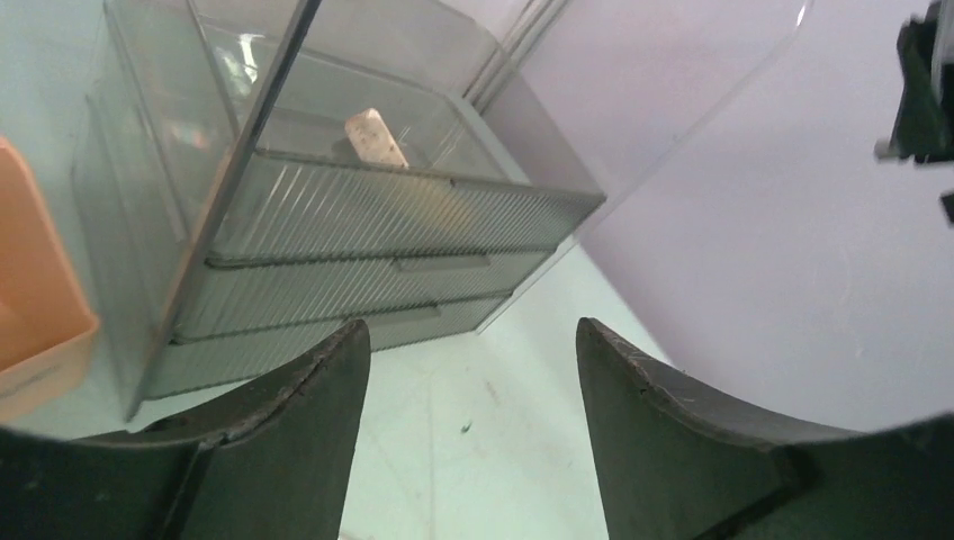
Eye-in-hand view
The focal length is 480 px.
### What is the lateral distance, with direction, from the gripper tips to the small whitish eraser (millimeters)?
58 mm left

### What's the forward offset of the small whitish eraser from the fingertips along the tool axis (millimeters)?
140 mm

